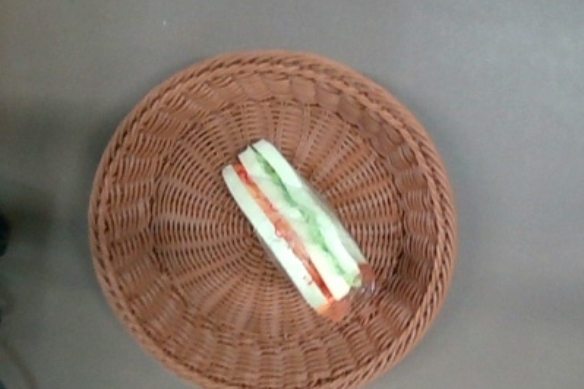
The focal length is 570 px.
(1) If your backpack had only a little room left, which would be easier to squeeze in: the basket at (191, 282) or the sandwich?
1. the sandwich
2. the basket
Solution: 1
(2) Would making a life-size cutout of the sandwich as large as the basket at (191, 282) really is require scaling it down?
1. no
2. yes
Solution: 1
